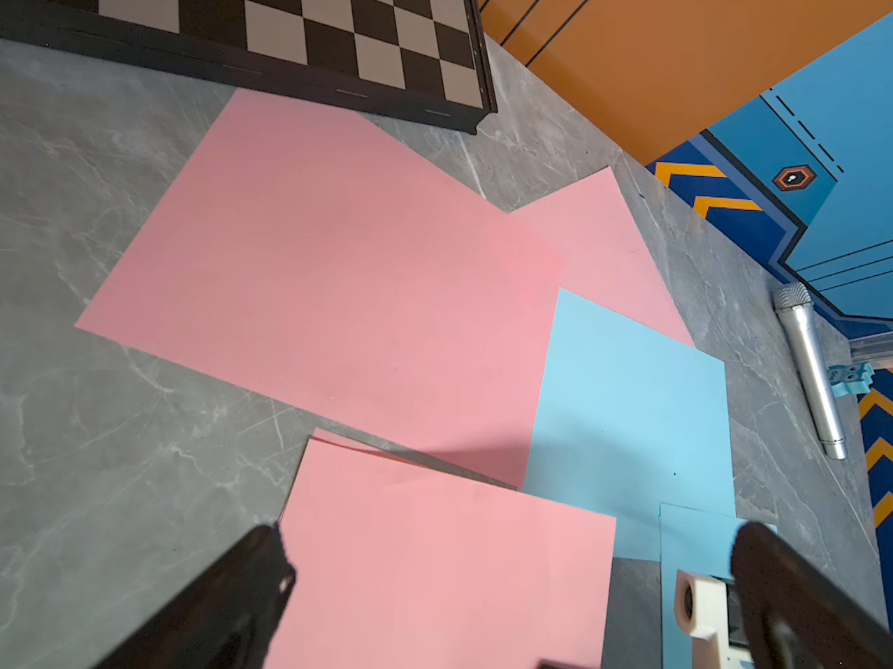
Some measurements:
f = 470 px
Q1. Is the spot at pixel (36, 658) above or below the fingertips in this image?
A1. The spot at pixel (36, 658) appears below the fingertips in the image.

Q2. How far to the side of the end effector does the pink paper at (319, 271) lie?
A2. It comes to 5.2in to the left.

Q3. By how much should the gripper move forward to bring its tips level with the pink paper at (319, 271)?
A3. About 9.0in.

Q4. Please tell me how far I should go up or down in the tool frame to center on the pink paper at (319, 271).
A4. It's 2.0in down in the gripper's frame.

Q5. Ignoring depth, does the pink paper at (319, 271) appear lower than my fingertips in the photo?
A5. No.

